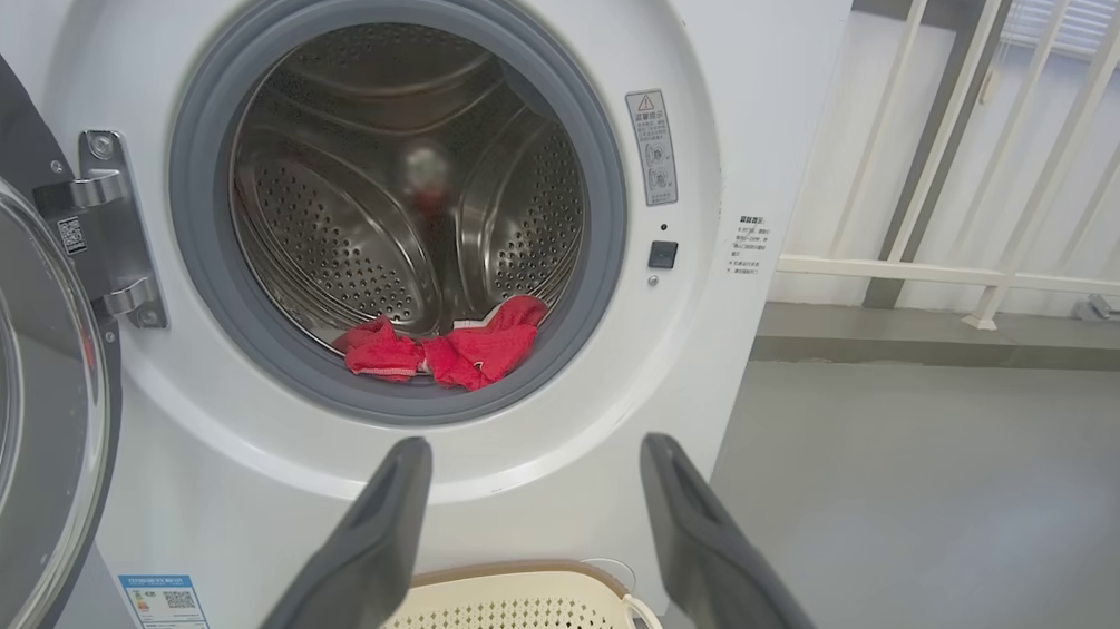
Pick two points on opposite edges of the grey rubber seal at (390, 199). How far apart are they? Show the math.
Actual size ≈ 31.7 cm
Edges: (171, 199), (624, 199)
Size in the image = 624 - 171 = 453 px
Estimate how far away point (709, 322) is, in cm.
45.0
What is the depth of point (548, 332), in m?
0.469
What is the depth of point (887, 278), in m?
1.566
